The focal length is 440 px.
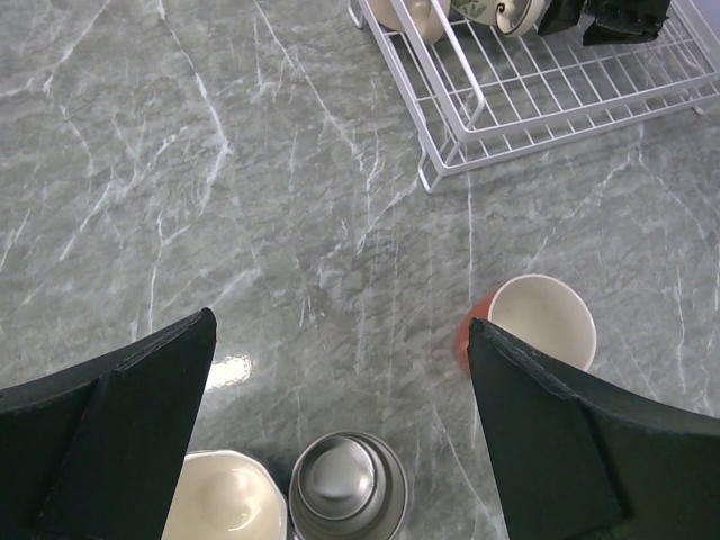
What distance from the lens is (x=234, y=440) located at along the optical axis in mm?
352

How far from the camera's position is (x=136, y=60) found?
17.64 inches

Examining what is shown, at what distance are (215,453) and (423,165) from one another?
336 millimetres

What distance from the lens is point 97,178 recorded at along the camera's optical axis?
0.40 metres

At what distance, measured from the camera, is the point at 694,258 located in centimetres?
47.6

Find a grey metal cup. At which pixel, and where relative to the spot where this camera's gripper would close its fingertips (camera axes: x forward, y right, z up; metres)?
[348, 488], offset (0.200, -0.002, -0.155)

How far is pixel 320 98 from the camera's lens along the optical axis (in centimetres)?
46.7

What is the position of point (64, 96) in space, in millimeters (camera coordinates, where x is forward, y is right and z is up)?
(423, -286, 172)

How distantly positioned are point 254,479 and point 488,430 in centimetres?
17.2

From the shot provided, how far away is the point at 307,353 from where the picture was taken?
1.254 feet

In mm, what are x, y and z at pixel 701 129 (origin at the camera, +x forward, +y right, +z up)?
(539, 424, 177)

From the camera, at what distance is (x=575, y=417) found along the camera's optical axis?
0.08 metres

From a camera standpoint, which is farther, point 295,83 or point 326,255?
point 295,83

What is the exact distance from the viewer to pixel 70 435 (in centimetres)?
7.6

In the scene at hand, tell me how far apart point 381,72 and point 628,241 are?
32.6cm

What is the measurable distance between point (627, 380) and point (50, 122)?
23.75 inches

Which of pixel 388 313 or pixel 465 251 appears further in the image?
pixel 465 251

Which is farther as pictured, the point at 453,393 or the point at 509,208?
the point at 509,208

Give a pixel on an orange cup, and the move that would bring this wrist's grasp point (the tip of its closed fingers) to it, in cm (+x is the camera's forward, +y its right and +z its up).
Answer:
(540, 327), offset (19.2, 14.8, -2.5)
